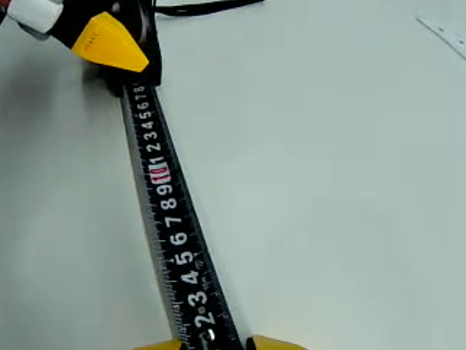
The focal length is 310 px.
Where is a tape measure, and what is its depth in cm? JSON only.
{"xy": [201, 318], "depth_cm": 11.5}
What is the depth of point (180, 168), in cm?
16.3
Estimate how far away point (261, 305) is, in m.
0.13
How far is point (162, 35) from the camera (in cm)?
25.7
